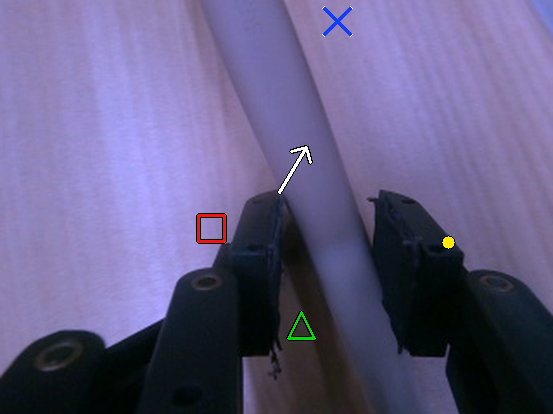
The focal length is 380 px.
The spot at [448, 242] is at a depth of 0.072 m.
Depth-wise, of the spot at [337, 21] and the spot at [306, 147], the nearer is the spot at [306, 147].
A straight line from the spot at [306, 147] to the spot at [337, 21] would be 0.065 m long.
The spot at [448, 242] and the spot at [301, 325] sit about 0.052 m from each other.
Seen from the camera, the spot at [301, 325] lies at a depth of 0.108 m.
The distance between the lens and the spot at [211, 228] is 0.113 m.
